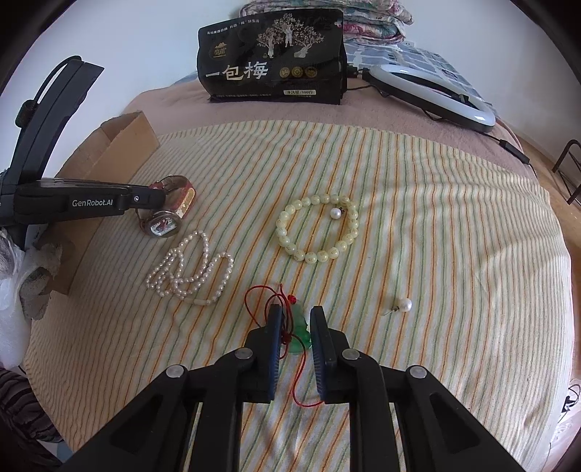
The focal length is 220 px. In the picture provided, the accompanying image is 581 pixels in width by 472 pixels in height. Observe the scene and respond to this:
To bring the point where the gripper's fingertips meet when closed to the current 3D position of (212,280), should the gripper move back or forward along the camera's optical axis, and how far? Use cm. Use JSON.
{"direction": "forward", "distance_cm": 2.2}

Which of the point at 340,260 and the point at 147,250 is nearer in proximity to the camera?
the point at 340,260

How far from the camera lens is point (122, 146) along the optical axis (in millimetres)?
195

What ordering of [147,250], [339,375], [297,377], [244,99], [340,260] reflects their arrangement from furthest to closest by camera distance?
[244,99]
[147,250]
[340,260]
[297,377]
[339,375]

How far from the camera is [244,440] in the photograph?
99 millimetres

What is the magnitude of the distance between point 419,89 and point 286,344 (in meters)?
0.35

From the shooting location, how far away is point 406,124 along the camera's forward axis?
0.750 feet

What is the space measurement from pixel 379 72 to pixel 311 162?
0.26 m

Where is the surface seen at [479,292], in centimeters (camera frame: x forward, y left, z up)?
(12.2, -14.0, -3.0)

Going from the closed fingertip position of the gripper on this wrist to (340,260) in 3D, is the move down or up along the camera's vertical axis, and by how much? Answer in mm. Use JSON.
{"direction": "up", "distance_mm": 31}

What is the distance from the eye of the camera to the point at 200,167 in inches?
8.38

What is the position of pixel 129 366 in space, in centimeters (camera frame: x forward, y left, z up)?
(12.3, 12.8, -9.0)

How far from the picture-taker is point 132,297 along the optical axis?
150 millimetres

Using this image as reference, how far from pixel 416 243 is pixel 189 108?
421mm

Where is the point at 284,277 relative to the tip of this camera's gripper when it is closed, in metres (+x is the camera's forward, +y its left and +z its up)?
(0.017, 0.007, 0.020)

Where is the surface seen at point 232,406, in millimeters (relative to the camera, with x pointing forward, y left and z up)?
(52, 17, -45)

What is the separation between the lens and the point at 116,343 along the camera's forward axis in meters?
0.13

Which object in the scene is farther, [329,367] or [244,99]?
[244,99]

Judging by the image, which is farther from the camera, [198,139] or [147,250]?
[198,139]

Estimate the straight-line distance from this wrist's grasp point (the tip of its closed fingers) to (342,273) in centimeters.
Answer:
4.1

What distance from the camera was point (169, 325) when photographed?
0.14 metres

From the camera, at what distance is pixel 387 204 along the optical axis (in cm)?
16.4

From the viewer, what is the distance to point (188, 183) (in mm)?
175

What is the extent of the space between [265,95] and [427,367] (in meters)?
0.37

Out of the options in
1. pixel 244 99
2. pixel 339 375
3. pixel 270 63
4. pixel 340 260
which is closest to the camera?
pixel 339 375

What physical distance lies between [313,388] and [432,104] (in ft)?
1.16

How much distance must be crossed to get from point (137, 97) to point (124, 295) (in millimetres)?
661
